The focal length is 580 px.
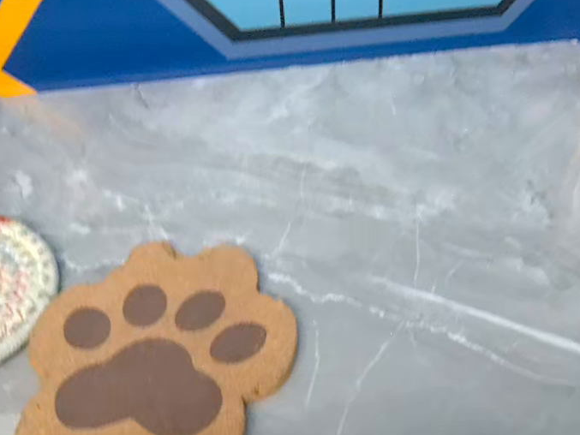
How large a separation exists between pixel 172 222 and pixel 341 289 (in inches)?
4.05

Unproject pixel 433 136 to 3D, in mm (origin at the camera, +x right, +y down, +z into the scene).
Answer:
(89, -45, 357)

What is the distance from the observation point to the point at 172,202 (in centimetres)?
33.1

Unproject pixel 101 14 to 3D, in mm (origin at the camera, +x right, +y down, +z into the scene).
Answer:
(-130, -130, 430)

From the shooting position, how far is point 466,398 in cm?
22.6

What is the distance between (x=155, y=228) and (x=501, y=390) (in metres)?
0.192

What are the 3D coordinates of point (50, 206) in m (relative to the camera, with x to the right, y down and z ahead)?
(-0.133, -0.004, 0.337)

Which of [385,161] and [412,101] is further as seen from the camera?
[412,101]

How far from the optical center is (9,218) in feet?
1.039

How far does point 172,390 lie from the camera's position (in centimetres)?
23.4

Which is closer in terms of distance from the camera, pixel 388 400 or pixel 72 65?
pixel 388 400

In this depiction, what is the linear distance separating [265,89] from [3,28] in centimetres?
18.7

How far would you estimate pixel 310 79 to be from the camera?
1.368 feet

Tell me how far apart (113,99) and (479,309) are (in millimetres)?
284

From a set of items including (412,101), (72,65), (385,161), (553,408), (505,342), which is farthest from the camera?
(72,65)

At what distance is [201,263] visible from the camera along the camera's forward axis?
0.285 m

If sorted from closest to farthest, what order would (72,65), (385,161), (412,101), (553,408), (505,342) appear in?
1. (553,408)
2. (505,342)
3. (385,161)
4. (412,101)
5. (72,65)

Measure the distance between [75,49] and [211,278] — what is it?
0.246 meters

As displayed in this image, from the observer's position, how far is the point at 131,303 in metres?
0.270

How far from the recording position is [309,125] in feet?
1.231

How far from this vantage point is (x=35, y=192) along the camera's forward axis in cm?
34.8

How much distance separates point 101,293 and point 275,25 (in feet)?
0.810
